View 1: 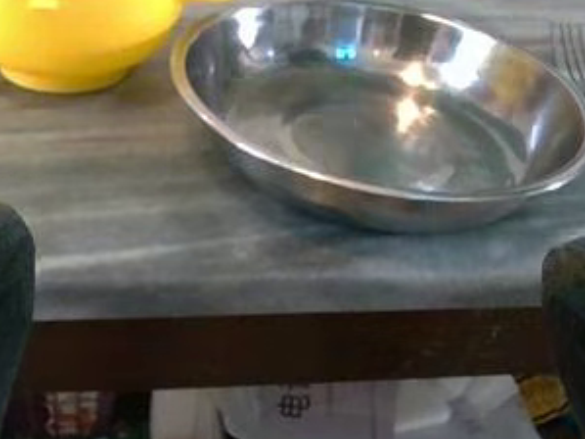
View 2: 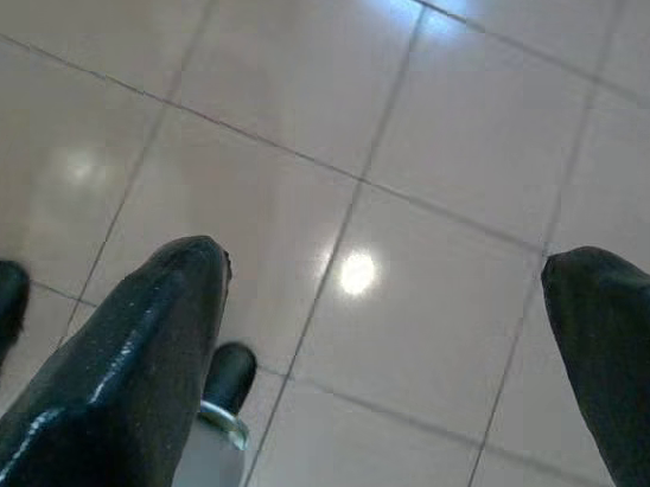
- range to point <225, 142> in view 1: 26.8 cm
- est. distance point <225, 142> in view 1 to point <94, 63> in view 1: 7.9 cm
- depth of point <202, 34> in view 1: 32.1 cm
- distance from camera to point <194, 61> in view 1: 31.0 cm
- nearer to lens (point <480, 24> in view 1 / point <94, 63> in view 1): point <94, 63> in view 1
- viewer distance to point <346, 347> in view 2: 69.1 cm
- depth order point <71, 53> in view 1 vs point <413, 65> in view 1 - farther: point <413, 65> in view 1
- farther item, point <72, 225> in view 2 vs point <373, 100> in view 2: point <373, 100> in view 2
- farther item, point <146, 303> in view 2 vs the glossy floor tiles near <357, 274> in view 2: the glossy floor tiles near <357, 274> in view 2
